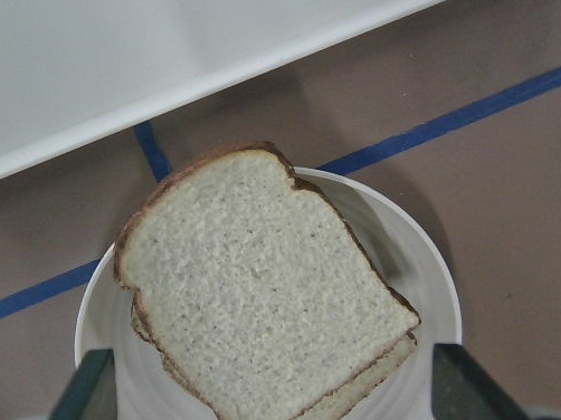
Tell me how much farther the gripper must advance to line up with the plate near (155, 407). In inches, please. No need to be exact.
The plate near (155, 407): 5 inches.
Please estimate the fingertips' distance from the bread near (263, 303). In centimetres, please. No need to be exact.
roughly 7 centimetres
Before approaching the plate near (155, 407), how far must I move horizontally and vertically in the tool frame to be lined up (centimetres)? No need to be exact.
Go 5 centimetres left and 8 centimetres down.
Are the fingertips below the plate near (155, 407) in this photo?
No.
